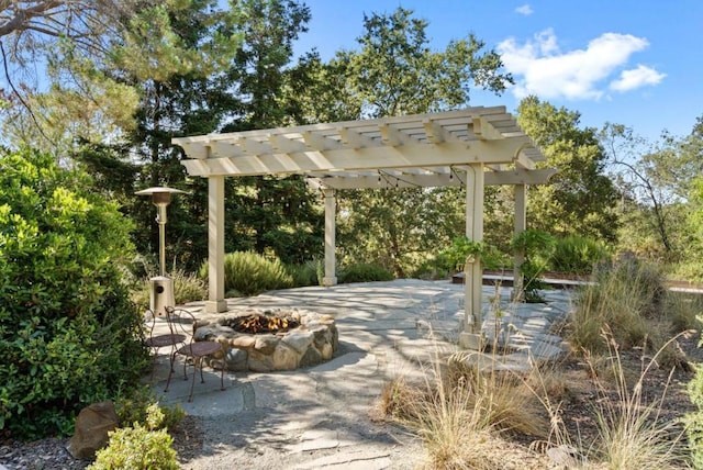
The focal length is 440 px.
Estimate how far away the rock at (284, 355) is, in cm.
392.4
